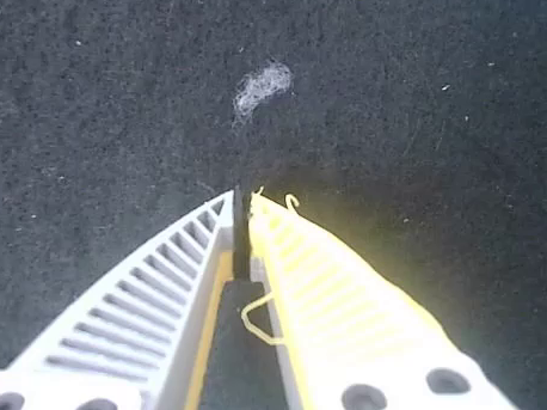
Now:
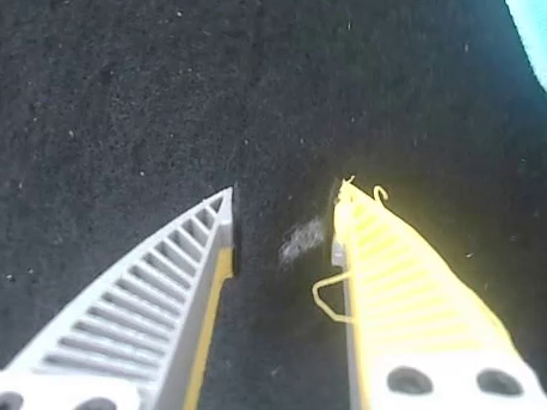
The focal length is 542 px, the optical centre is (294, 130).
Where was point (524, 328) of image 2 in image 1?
[515, 156]
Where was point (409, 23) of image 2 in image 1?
out of view
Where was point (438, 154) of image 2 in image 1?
out of view
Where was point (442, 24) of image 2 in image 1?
out of view
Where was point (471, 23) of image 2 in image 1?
out of view
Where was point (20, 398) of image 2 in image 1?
on the gripper
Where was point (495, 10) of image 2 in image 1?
out of view
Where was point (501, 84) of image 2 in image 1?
out of view
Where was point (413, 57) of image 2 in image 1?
out of view
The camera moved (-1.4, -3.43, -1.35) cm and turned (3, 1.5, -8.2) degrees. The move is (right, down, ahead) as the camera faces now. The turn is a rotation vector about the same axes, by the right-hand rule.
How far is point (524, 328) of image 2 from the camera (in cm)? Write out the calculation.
In image 1: (515, 156)
Lens distortion: small
Corrected for the turn = (515, 156) rotated by (-3, -1.5, 8.2) degrees = (492, 214)
Parallax in y = 214 - 328 = -114 px
Pixels from centre = 214 - 130 = 84 px
Depth = (focal length × move down - pixels from centre × move ahead) / parallax = (542 × (-3.43) - 84 × (-1.35)) / (-114) = (-1859.06 - (-113.4)) / (-114) = -1745.66 / (-114) = 15.3 cm
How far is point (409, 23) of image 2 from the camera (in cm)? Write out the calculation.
In image 1: out of view, so can't triangulate
Estimated depth ≈ 16.8 cm
